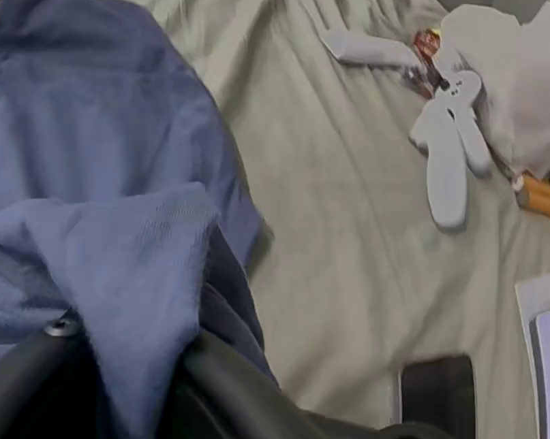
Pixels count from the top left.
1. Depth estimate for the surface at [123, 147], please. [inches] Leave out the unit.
10.9
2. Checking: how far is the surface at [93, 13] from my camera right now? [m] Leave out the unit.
0.305
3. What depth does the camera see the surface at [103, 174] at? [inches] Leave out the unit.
10.3
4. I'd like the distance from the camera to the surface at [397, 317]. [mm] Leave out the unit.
295
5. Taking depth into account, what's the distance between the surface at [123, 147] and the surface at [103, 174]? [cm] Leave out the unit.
2.9
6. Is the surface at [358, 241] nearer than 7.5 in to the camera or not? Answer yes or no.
No
